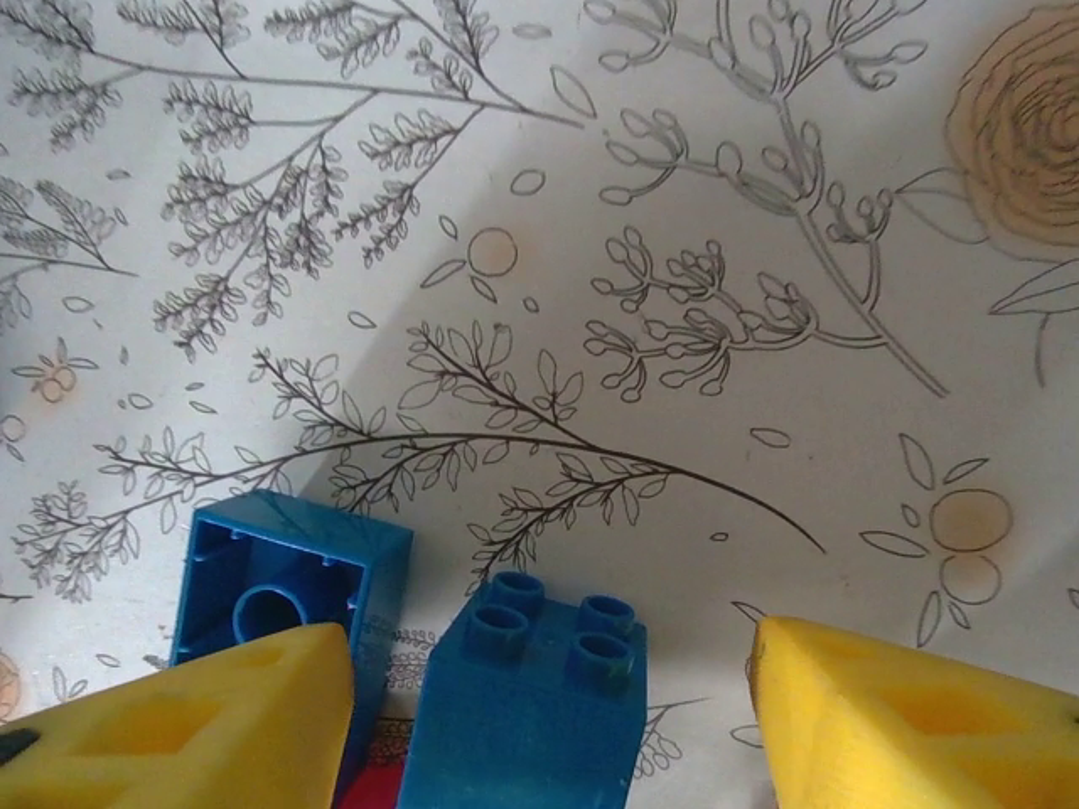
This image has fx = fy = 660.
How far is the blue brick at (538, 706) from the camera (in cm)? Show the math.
Real size ≈ 3.1 cm
Edge pixels: (423, 683), (644, 729)
Size in the image = √((644 − 423)² + (729 − 683)²) = 226 px
Depth = focal length × real size / size in the image = 660 × 3.1 / 226 = 9.1 cm
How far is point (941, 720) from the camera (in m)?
0.072
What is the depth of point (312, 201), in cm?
12.3
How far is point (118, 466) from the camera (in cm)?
13.3
